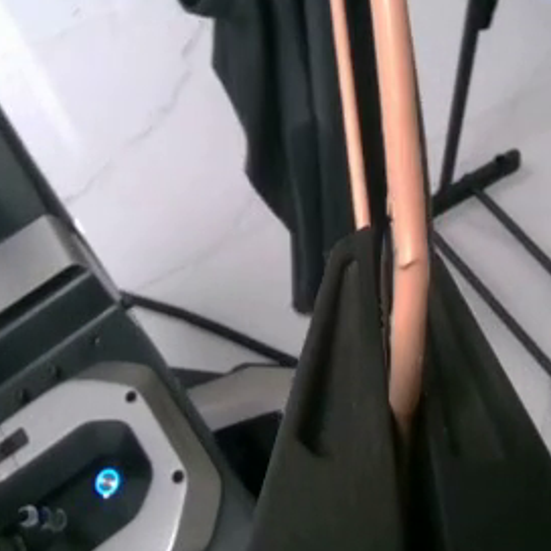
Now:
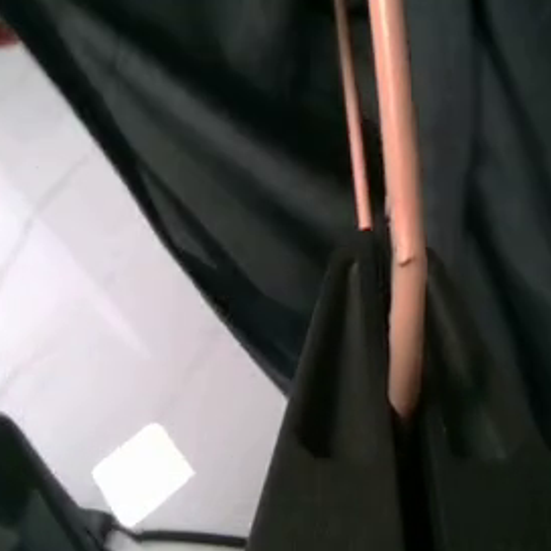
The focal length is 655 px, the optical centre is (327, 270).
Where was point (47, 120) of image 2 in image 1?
out of view
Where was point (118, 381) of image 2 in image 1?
[57, 137]
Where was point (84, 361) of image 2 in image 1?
[23, 110]
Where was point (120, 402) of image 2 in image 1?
[56, 157]
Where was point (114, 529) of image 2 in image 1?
hidden
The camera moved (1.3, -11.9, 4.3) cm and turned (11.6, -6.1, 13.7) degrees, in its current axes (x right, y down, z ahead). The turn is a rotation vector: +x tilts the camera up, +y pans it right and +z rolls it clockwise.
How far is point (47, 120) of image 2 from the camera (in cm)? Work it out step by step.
Same point in image 1: out of view, so can't triangulate
Depth by eye ≈ 230.0 cm
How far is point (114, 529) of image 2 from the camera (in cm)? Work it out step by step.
Same point in image 1: hidden, so can't triangulate
Depth by eye ≈ 128.1 cm
